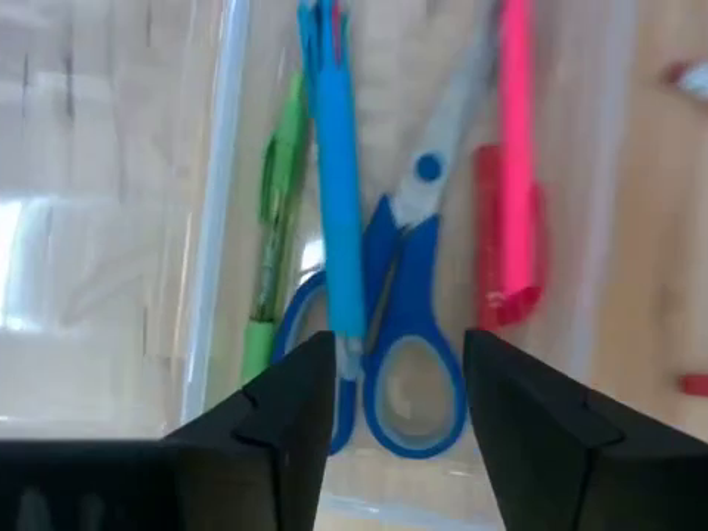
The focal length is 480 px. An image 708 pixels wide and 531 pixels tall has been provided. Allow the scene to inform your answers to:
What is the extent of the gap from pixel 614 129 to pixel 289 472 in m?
0.174

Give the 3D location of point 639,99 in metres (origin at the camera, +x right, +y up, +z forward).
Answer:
(0.107, 0.062, 0.176)

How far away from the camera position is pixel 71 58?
0.207m

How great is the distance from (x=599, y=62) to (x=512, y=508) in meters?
0.167

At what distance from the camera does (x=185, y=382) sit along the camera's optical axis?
20.0cm

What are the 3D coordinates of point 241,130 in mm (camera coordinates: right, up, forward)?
(-46, 55, 197)

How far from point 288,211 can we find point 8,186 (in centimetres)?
13.0

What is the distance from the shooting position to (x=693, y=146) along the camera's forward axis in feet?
0.570

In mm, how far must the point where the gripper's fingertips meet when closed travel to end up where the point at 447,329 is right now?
79

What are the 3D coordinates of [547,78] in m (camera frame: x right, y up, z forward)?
(0.074, 0.071, 0.180)

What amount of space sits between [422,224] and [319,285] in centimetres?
4.6

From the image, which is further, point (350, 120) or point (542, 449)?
point (350, 120)

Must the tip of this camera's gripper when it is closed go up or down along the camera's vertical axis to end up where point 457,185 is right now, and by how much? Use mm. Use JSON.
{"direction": "up", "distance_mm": 51}

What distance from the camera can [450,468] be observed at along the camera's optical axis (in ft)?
0.609

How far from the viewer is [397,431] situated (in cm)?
18.4

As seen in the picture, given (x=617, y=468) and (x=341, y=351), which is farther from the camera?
(x=341, y=351)

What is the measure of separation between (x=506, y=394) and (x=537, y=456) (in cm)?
1.2

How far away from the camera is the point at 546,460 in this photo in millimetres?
68

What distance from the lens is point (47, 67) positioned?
20.9 centimetres

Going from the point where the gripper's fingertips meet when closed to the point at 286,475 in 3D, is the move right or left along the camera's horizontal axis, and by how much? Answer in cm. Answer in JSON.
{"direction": "left", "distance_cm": 2.0}

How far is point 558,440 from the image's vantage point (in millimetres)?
64

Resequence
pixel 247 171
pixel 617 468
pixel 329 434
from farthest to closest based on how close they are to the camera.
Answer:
pixel 247 171 > pixel 329 434 > pixel 617 468

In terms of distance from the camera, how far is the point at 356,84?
0.190 meters

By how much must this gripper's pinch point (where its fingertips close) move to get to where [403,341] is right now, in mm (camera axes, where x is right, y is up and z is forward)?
(7, -8, 71)

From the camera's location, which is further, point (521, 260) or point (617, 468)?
point (521, 260)

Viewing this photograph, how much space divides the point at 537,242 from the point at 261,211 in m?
0.106

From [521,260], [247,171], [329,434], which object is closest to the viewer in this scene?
[329,434]
